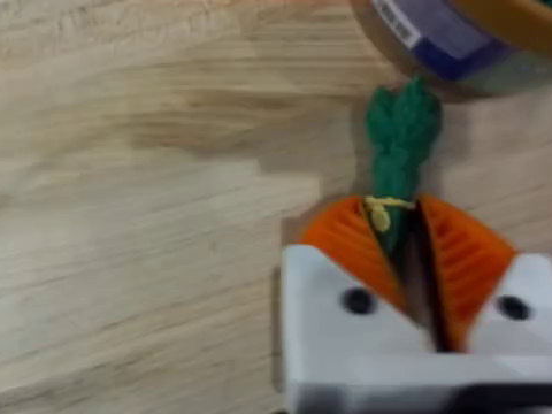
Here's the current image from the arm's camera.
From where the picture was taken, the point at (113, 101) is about 204 mm away.
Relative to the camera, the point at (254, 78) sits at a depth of 204 mm.
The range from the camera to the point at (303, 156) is 203 mm.
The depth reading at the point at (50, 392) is 205 mm.
